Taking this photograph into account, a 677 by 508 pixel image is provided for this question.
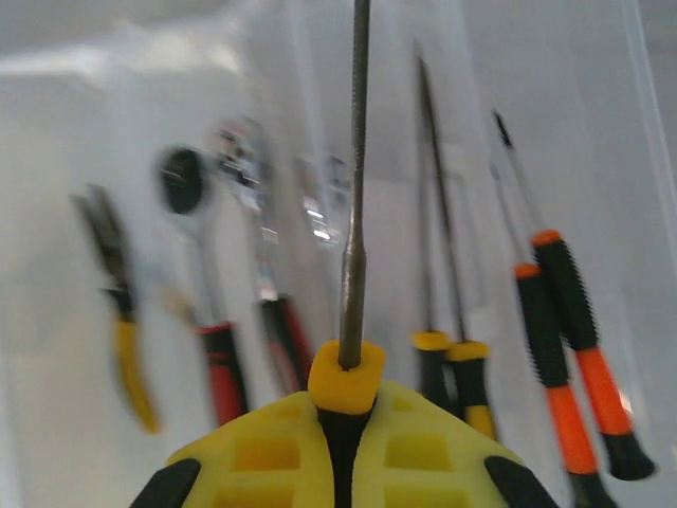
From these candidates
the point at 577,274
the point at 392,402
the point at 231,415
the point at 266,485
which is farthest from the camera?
the point at 231,415

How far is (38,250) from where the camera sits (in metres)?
0.274

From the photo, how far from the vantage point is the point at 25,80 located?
27.7cm

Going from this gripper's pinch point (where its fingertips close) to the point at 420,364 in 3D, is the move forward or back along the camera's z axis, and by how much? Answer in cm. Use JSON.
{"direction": "forward", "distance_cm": 6.1}

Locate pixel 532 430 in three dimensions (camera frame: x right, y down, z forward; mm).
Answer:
(131, 115, 271)

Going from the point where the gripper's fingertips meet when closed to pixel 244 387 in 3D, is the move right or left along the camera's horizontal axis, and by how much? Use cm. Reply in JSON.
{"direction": "left", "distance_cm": 4.2}

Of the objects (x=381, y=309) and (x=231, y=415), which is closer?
(x=231, y=415)

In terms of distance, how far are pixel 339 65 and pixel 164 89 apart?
0.118 m

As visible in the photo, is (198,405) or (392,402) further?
(198,405)

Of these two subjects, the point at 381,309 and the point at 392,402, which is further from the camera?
the point at 381,309

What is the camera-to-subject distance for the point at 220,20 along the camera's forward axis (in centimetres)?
27.7

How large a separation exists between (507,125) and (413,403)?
24.7cm

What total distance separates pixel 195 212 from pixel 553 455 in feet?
0.885

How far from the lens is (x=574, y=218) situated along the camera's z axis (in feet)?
0.897

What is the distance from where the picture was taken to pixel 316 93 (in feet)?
0.904

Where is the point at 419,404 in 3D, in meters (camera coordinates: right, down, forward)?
(0.017, 0.029, 0.080)

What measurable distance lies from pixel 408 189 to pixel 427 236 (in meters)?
0.033

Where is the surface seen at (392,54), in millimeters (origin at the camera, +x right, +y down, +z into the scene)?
(40, -134, 276)

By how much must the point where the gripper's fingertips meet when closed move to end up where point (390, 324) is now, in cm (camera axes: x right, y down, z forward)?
(3.6, 1.0, 18.0)

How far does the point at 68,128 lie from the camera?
275mm

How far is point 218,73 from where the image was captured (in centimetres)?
27.6

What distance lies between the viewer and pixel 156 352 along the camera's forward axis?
27.0 cm

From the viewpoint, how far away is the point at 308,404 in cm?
8.0

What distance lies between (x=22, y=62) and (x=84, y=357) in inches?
6.94

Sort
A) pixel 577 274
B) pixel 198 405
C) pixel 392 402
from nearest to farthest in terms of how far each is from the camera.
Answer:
pixel 392 402
pixel 577 274
pixel 198 405

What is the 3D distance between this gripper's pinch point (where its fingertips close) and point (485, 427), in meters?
0.084

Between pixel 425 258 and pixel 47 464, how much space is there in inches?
11.19
